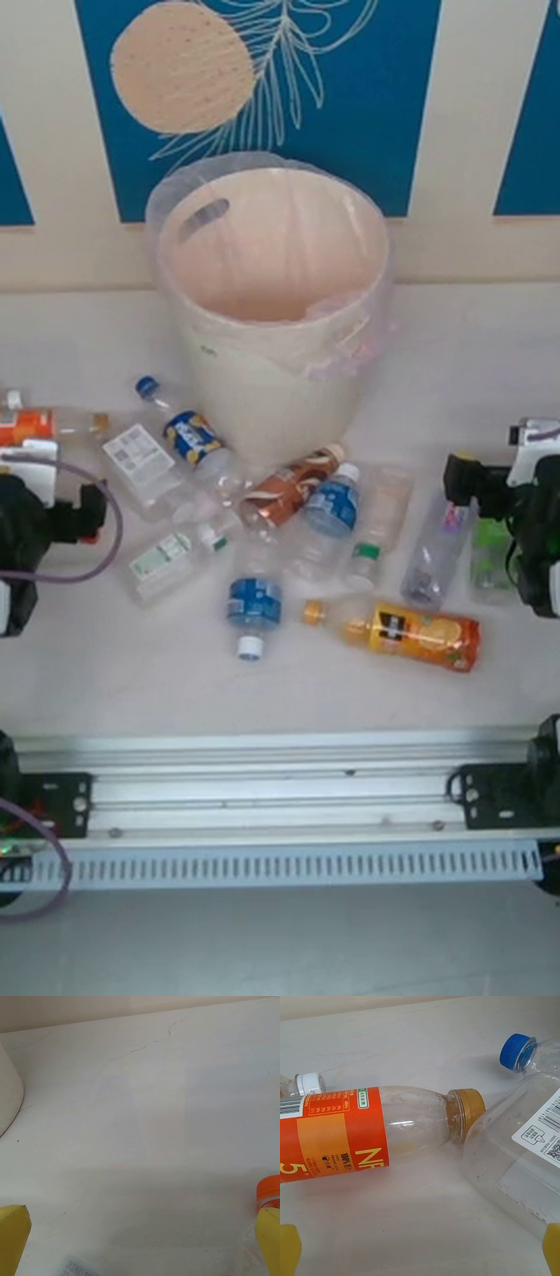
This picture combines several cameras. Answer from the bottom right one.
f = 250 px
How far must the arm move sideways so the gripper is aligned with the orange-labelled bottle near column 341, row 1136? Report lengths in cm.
Should be 4.7 cm left.

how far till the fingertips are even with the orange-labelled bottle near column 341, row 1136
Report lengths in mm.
Close to 66 mm.

